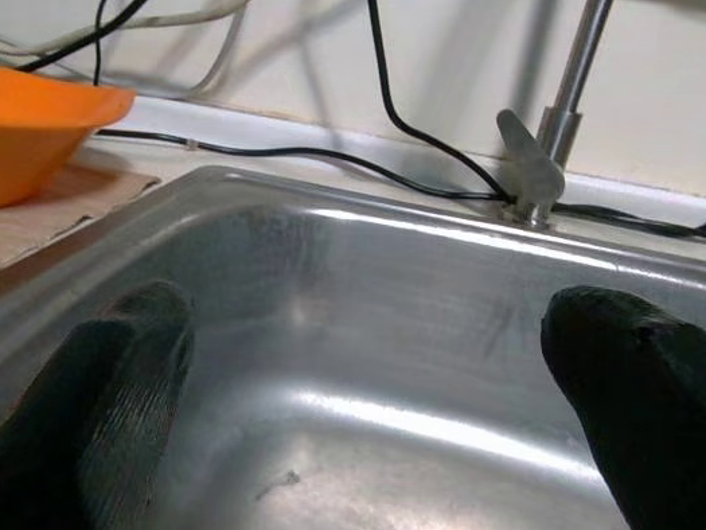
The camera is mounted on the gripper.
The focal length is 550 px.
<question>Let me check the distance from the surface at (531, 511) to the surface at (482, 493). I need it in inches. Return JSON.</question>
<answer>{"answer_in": 1.5}</answer>
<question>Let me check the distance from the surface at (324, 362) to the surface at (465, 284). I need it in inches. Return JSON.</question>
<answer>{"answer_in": 5.1}</answer>
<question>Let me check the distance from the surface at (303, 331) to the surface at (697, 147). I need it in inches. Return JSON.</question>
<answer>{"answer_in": 14.3}</answer>
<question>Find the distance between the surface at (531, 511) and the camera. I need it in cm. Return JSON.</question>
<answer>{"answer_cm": 40.7}</answer>
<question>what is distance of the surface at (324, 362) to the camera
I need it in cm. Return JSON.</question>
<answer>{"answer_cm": 44.4}</answer>
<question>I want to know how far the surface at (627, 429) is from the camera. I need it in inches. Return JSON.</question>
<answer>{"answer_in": 3.1}</answer>
